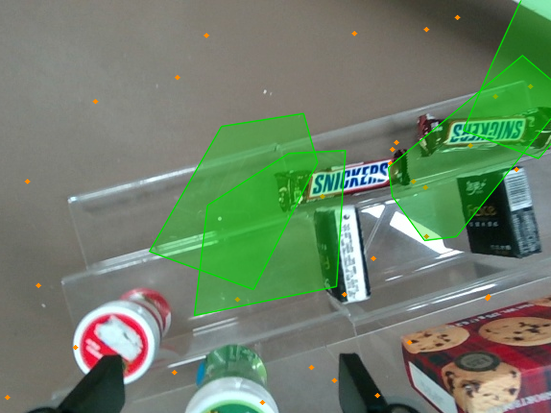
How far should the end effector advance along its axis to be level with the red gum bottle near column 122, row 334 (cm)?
9.0cm.
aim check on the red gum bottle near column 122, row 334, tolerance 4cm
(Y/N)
N.
